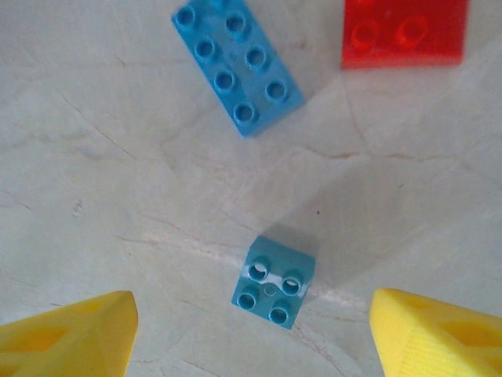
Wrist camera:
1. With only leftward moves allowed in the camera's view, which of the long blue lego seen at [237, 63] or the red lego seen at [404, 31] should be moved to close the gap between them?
the red lego
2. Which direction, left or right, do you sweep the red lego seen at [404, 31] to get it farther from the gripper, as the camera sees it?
right
